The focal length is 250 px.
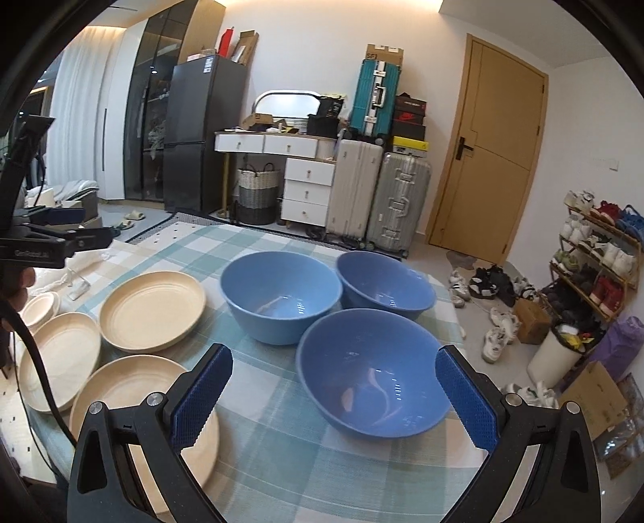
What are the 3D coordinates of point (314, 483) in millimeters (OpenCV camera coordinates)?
(-20, 220, 197)

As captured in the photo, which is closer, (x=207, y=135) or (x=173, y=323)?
(x=173, y=323)

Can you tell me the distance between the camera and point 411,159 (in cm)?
158.0

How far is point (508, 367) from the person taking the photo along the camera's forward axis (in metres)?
1.048

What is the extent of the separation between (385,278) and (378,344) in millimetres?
188

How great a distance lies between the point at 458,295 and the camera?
1509 mm

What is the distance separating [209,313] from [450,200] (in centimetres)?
263.9

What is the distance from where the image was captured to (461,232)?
2528 millimetres

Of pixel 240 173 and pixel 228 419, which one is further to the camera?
pixel 240 173

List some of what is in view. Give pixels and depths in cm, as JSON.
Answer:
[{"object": "plates", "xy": [153, 307], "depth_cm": 36.9}]

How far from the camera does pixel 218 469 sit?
18.5 centimetres

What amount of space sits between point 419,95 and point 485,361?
95.42 inches

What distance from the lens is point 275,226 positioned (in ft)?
6.799

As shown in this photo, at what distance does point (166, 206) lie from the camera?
2.058 m

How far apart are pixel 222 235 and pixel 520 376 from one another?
5.086 feet

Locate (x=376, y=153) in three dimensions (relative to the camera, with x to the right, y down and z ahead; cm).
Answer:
(30.6, -89.2, 159.3)

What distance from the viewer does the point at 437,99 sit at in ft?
6.099

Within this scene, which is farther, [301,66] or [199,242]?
[301,66]
